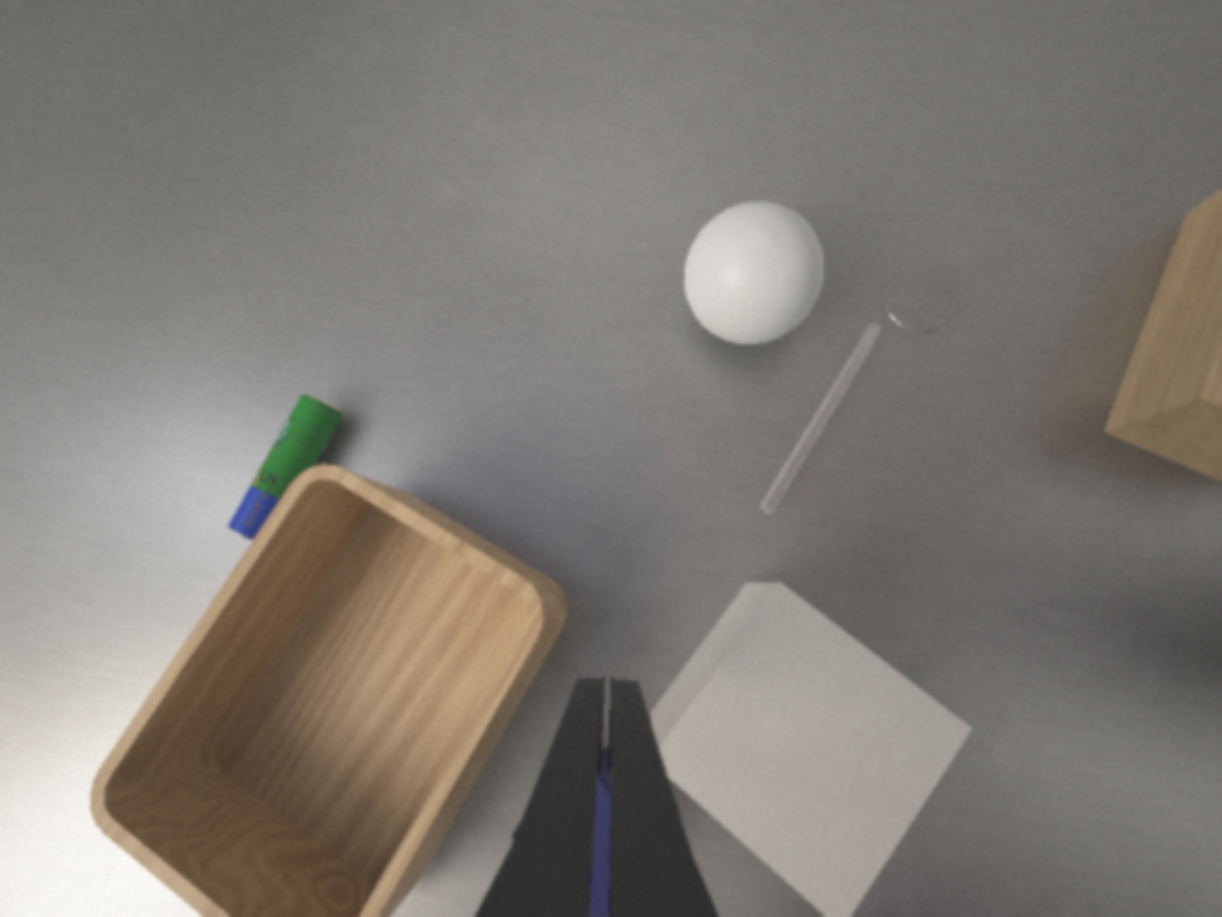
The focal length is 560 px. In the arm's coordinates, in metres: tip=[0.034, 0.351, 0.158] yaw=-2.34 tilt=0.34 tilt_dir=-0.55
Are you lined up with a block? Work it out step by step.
Block: pixel (803, 743)
Where the gripper would land: (624, 654)
Error right in the image ≈ 0.042 m
Error up in the image ≈ -0.011 m
Image right, in the arm's axes = (cos(yaw), sin(yaw)) = (cos(-2.34), sin(-2.34)) = (-0.696, -0.718)
Image up, in the arm's axes = (-sin(yaw), cos(yaw)) = (0.718, -0.696)
Move = error right × image right + error up × image up = 0.042 × (-0.696, -0.718) + (-0.011) × (0.718, -0.696) = (-0.037, -0.023) m
Target = tip + move = (0.034, 0.351) + (-0.037, -0.023) = (-0.003, 0.328) m
Length of the move = √((-0.037)² + (-0.023)²) = 0.044 m
Lined up (within 0.02 m)? 0.044 ≥ 0.02, so no
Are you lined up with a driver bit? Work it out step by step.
Driver bit: pixel (819, 419)
Where the gripper would land: (624, 654)
Error right in the image ≈ 0.063 m
Error up in the image ≈ 0.077 m
Image right, in the arm's axes = (cos(yaw), sin(yaw)) = (cos(-2.34), sin(-2.34)) = (-0.696, -0.718)
Image up, in the arm's axes = (-sin(yaw), cos(yaw)) = (0.718, -0.696)
Move = error right × image right + error up × image up = 0.063 × (-0.696, -0.718) + 0.077 × (0.718, -0.696) = (0.011, -0.099) m
Target = tip + move = (0.034, 0.351) + (0.011, -0.099) = (0.045, 0.252) m
Length of the move = √(0.011² + (-0.099)²) = 0.100 m
Lined up (within 0.02 m)? 0.100 ≥ 0.02, so no
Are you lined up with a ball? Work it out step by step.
Ball: pixel (753, 273)
Where the gripper would land: (624, 654)
Error right in the image ≈ 0.036 m
Error up in the image ≈ 0.110 m
Image right, in the arm's axes = (cos(yaw), sin(yaw)) = (cos(-2.34), sin(-2.34)) = (-0.696, -0.718)
Image up, in the arm's axes = (-sin(yaw), cos(yaw)) = (0.718, -0.696)
Move = error right × image right + error up × image up = 0.036 × (-0.696, -0.718) + 0.110 × (0.718, -0.696) = (0.054, -0.102) m
Target = tip + move = (0.034, 0.351) + (0.054, -0.102) = (0.088, 0.249) m
Length of the move = √(0.054² + (-0.102)²) = 0.115 m
Lined up (within 0.02 m)? 0.115 ≥ 0.02, so no
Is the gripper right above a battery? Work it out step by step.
Battery: pixel (285, 462)
Where the gripper would land: (624, 654)
Error right in the image ≈ -0.113 m
Error up in the image ≈ 0.058 m
Image right, in the arm's axes = (cos(yaw), sin(yaw)) = (cos(-2.34), sin(-2.34)) = (-0.696, -0.718)
Image up, in the arm's axes = (-sin(yaw), cos(yaw)) = (0.718, -0.696)
Move = error right × image right + error up × image up = -0.113 × (-0.696, -0.718) + 0.058 × (0.718, -0.696) = (0.120, 0.041) m
Target = tip + move = (0.034, 0.351) + (0.120, 0.041) = (0.154, 0.392) m
Length of the move = √(0.120² + 0.041²) = 0.127 m
Lined up (within 0.02 m)? 0.127 ≥ 0.02, so no
